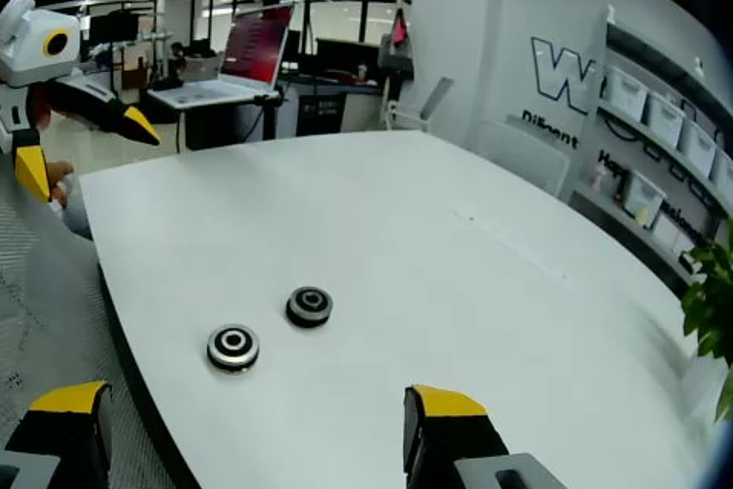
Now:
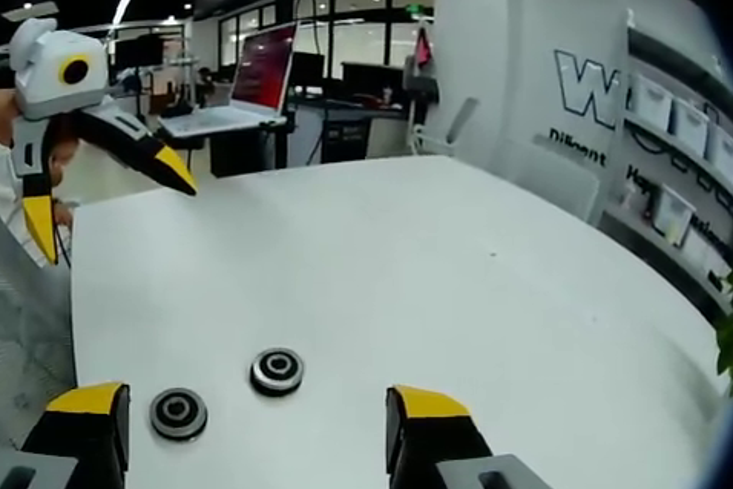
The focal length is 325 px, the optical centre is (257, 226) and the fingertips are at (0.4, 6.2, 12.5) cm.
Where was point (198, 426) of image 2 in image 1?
[251, 358]
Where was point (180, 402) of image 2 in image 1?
[236, 335]
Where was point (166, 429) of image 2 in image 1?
[222, 358]
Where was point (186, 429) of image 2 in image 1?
[240, 359]
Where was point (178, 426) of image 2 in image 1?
[234, 356]
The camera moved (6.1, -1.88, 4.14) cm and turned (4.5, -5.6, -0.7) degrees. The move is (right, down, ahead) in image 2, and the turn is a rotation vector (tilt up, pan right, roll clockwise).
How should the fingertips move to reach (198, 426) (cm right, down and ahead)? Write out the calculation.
Match in image 1: (251, 358)
Lens distortion: too large to triangulate
Depth: about 19.6 cm
Right of the camera: about -4.2 cm
Down from the camera: about 14.1 cm
From the fingertips = (right, down, depth) - fingertips = (-4.2, 14.1, 19.6) - (0.4, 6.2, 12.5) = (-4.6, 7.9, 7.1) cm
Between the fingers? no
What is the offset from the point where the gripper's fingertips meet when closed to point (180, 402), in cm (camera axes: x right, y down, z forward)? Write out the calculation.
Match in image 1: (236, 335)
Lens distortion: too large to triangulate
Depth: about 21.1 cm
Right of the camera: about -5.7 cm
Down from the camera: about 13.0 cm
From the fingertips = (right, down, depth) - fingertips = (-5.7, 13.0, 21.1) - (0.4, 6.2, 12.5) = (-6.1, 6.8, 8.6) cm
Between the fingers? no
